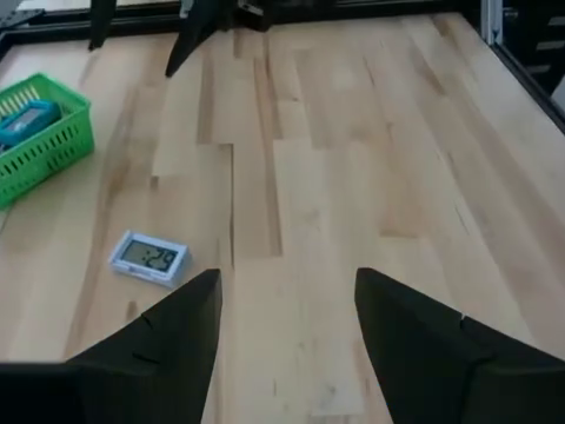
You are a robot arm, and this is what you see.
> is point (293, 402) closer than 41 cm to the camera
Yes
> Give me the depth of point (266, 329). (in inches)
11.5 in, roughly.
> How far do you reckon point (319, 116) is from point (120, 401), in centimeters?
I get 44.2 cm.
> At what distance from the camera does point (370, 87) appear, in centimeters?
Point (370, 87) sits about 49.4 cm away.
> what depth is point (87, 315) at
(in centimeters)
About 29.7 cm.
